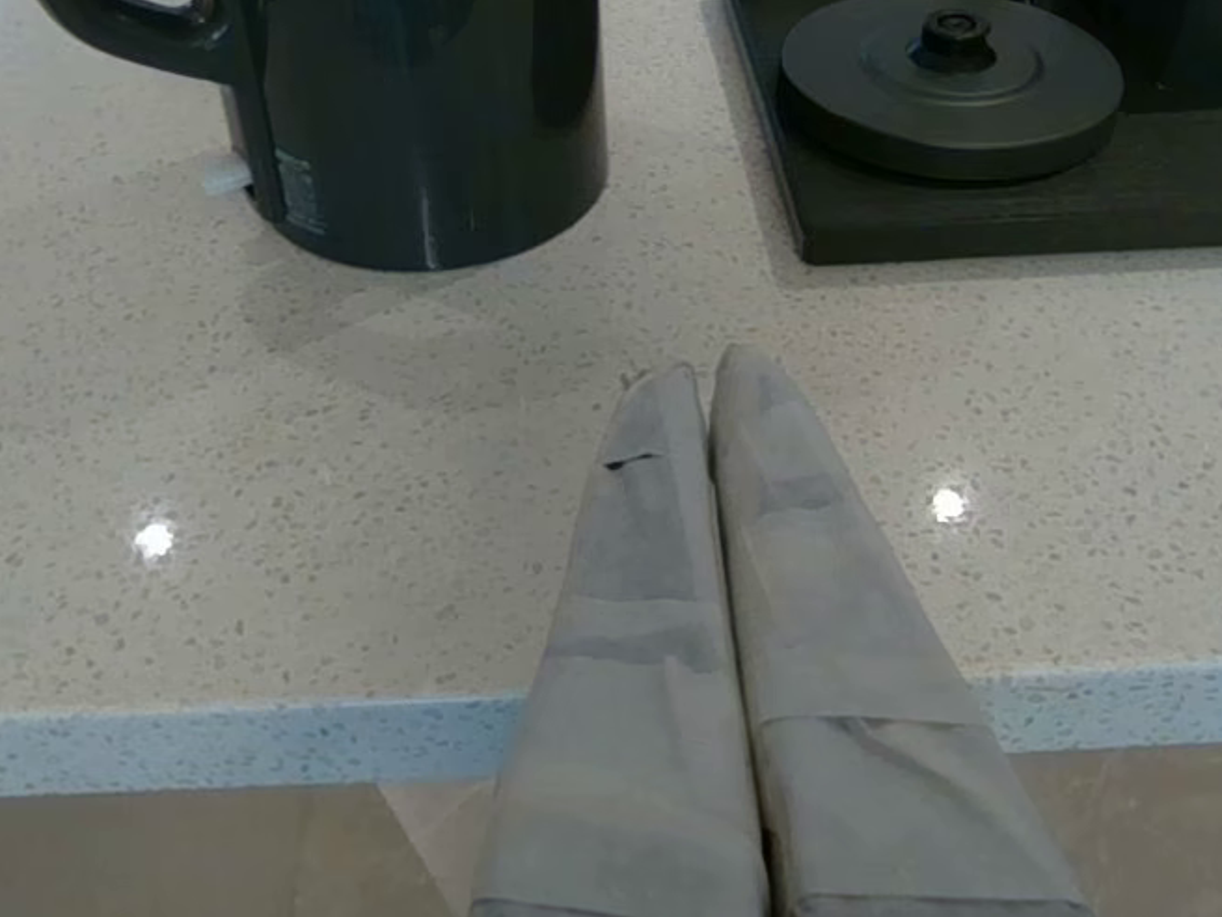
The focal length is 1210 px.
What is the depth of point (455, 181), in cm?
40.3
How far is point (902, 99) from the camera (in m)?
0.476
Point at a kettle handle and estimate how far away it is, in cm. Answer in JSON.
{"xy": [166, 38], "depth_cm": 36.1}
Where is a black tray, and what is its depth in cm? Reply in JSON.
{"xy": [1193, 181], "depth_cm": 46.6}
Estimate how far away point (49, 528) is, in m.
0.355
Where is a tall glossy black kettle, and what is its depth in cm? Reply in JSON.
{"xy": [390, 23], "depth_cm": 36.6}
